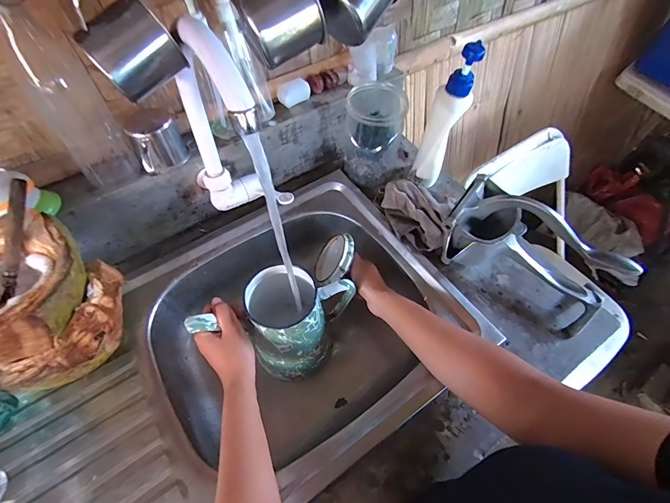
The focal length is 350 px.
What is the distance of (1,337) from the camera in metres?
0.33

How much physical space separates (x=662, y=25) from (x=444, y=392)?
1378mm

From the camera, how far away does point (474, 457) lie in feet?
1.34

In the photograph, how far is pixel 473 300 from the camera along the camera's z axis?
0.52 metres

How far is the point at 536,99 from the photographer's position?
1.02m

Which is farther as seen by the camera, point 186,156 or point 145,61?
point 186,156

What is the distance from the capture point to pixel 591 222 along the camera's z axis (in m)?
1.47

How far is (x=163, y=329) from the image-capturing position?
521mm

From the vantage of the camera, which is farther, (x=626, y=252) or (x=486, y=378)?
(x=626, y=252)

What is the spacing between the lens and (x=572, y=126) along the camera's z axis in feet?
4.12

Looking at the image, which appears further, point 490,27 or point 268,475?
point 490,27

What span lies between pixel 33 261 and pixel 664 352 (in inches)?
70.47

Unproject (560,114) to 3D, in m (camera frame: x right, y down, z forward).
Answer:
(0.747, -0.454, 1.150)

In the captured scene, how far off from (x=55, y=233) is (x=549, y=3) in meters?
1.08

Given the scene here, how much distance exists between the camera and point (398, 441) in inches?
16.48

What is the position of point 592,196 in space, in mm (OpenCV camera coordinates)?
(1115, -237, 1504)

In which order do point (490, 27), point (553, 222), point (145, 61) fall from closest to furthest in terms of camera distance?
point (145, 61), point (553, 222), point (490, 27)

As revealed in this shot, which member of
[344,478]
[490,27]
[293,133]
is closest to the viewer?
[344,478]

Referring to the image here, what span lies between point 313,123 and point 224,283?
318 millimetres

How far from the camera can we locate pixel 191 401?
1.649ft

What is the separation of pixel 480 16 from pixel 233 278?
75.5 cm

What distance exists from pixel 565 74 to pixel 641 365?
104.6 cm

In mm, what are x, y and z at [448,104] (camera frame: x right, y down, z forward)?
(164, -212, 500)
